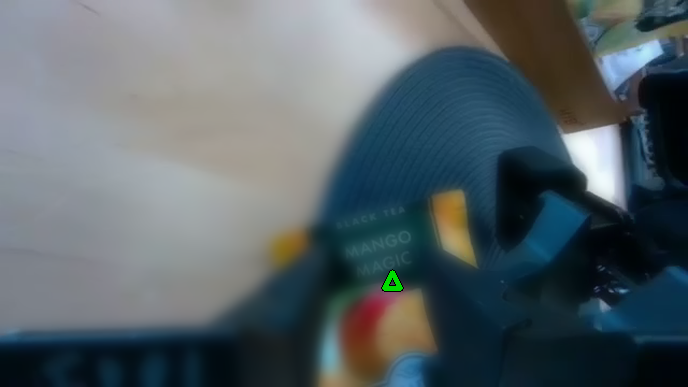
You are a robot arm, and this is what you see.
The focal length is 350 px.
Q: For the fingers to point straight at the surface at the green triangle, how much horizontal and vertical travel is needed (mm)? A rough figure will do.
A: 5 mm to the right, 8 mm down
